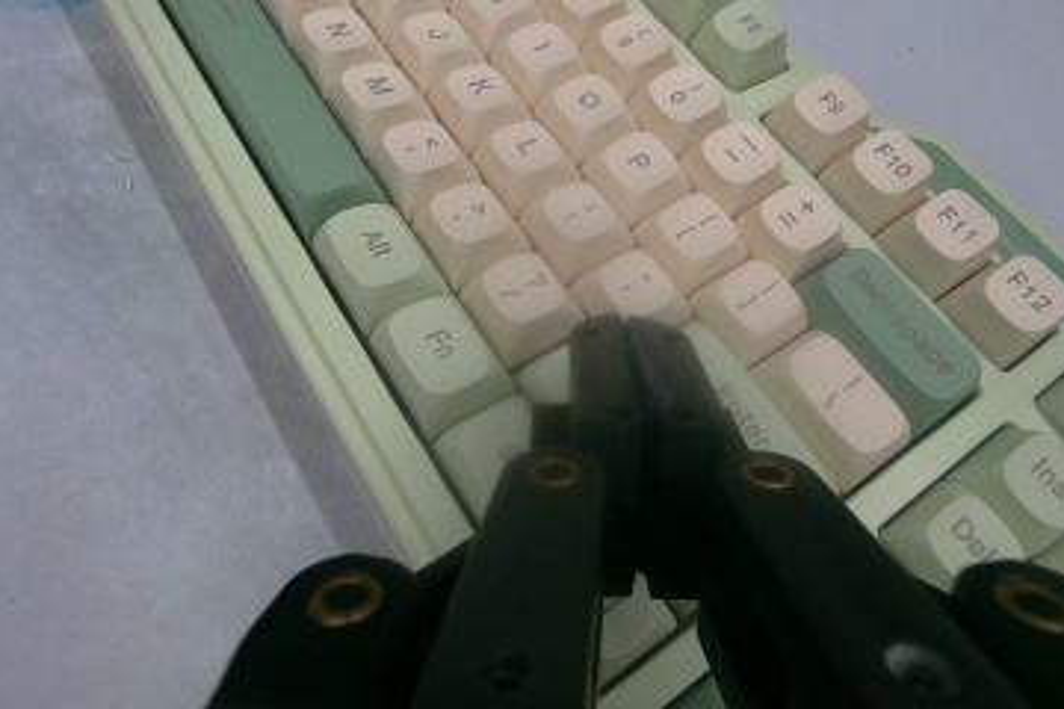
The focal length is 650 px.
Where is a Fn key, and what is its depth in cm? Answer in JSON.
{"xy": [438, 355], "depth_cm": 10.9}
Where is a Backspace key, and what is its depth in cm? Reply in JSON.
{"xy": [897, 341], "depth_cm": 11.9}
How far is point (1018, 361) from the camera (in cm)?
13.0
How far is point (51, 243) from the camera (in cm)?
13.7
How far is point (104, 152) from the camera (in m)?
0.149
